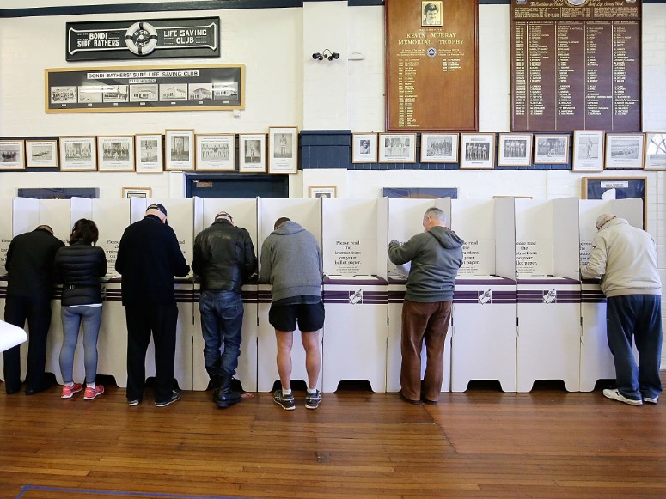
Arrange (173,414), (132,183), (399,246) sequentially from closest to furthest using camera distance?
1. (173,414)
2. (399,246)
3. (132,183)

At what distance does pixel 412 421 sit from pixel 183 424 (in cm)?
178

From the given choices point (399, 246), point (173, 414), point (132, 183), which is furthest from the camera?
point (132, 183)

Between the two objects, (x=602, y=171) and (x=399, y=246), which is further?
(x=602, y=171)

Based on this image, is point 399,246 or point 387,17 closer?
point 399,246

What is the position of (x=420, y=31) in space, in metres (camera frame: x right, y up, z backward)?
(1.01, 2.60, -5.26)

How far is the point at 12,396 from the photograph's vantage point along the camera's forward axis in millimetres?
3560

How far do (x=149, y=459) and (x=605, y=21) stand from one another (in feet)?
21.5

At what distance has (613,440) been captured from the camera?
10.8 ft

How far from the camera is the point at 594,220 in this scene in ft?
15.6

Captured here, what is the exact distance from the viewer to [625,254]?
4.11 metres

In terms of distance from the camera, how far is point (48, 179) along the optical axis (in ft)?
16.5

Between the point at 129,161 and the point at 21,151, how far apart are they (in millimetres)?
1382

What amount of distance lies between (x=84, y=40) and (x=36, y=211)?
2353 millimetres

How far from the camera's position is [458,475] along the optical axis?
2.67 m

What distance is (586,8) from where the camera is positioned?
5.44 metres

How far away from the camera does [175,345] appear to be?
12.3ft

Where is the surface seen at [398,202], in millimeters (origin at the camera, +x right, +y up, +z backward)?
(644, 482, -4482)

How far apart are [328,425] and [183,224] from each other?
239 centimetres

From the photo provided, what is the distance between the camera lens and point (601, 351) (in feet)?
14.3

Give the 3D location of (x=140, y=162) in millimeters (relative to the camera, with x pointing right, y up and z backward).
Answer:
(-2389, 1074, -5076)

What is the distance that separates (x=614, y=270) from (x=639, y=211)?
829mm
